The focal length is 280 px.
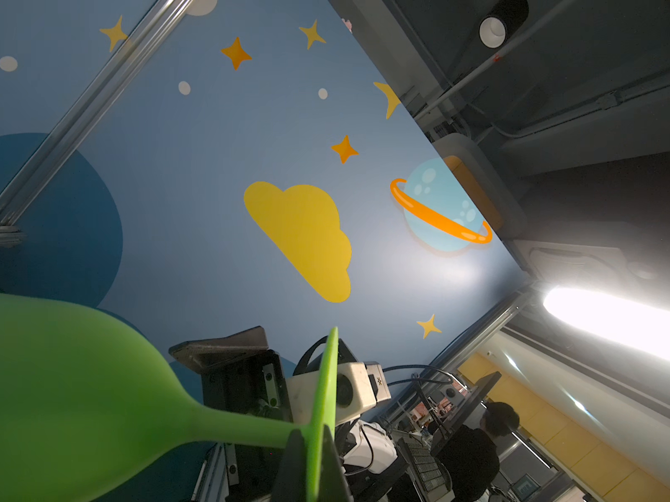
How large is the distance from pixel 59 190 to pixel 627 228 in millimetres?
3108

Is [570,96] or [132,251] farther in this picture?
[570,96]

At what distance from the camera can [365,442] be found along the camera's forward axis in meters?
0.43

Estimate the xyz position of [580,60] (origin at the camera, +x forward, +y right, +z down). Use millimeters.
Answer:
(2415, 1761, -1282)

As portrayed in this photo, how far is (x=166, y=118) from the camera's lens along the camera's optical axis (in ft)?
2.02

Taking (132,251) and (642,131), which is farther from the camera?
(642,131)

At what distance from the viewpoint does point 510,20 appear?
161.8 centimetres

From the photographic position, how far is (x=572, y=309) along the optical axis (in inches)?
25.93

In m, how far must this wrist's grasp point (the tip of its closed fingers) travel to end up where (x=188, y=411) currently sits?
0.04

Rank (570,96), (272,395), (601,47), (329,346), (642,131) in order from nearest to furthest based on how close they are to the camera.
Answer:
(329,346) → (272,395) → (642,131) → (601,47) → (570,96)

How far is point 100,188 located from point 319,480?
780mm

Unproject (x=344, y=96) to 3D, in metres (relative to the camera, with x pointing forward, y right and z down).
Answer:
(0.683, 0.016, -0.324)

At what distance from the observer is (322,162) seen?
27.24 inches

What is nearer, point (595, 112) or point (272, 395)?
point (272, 395)

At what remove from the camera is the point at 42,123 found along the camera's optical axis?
520mm

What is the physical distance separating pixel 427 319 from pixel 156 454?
2.571ft

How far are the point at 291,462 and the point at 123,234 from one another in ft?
2.44

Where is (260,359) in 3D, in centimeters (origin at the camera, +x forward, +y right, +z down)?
(24.0, -6.7, 9.1)

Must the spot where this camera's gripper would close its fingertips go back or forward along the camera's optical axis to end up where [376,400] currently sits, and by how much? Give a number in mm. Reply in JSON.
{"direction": "forward", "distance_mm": 113}

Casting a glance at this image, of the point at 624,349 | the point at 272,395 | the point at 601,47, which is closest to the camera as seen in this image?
the point at 272,395

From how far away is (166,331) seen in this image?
66.8 cm

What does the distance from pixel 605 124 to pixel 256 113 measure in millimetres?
2278

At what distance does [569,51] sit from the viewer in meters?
2.43

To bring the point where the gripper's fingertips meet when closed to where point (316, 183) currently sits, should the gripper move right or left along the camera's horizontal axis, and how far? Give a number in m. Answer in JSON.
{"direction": "left", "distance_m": 0.038}

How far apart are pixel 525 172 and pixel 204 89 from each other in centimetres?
283.7

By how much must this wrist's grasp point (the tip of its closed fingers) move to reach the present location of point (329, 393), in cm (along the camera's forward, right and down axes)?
(1.6, 0.8, -0.8)

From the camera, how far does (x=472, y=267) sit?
31.49 inches
